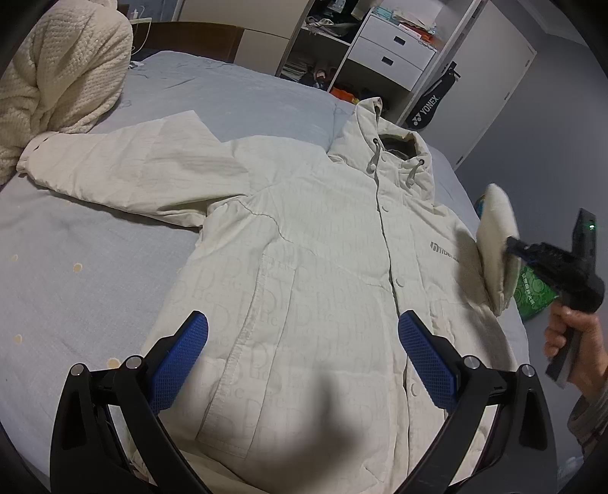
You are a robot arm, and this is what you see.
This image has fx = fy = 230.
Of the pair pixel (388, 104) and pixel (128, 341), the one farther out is pixel (388, 104).
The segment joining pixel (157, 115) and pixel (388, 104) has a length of 182 centimeters.
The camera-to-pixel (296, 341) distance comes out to 17 centimeters.
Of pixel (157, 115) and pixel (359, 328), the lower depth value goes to pixel (359, 328).
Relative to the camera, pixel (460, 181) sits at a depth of 196 centimeters.
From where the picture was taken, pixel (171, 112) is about 40 centimeters away.
